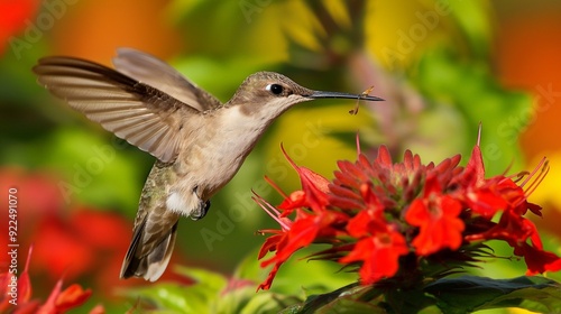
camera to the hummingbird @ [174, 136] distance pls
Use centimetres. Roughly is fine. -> Its depth is about 35 cm.
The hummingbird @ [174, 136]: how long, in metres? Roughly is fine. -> 0.09 m, roughly.
